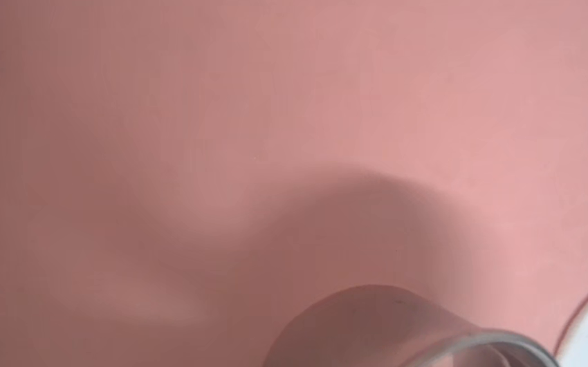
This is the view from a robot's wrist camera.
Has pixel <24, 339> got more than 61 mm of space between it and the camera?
yes
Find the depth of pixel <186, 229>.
9.5 cm
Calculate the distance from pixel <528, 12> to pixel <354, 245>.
7.1 cm
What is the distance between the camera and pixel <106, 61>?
8.4 cm
